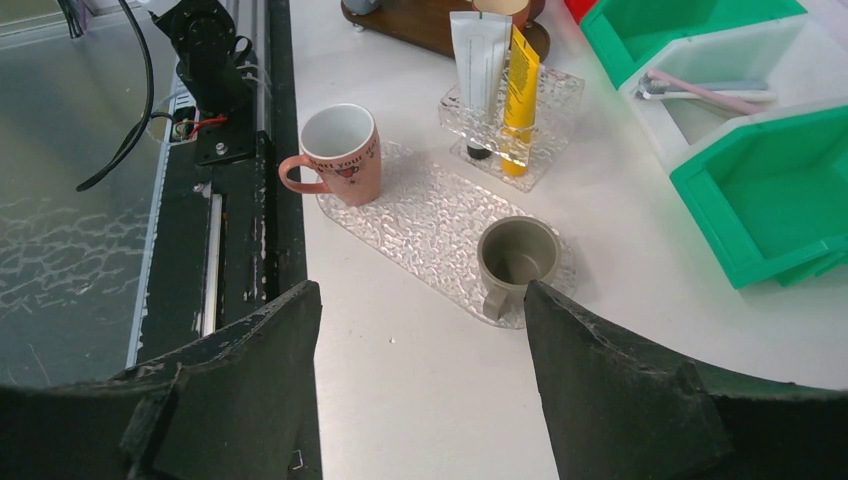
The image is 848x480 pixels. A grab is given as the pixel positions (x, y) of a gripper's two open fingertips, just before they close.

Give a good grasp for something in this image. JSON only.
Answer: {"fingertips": [[465, 265], [564, 285]]}

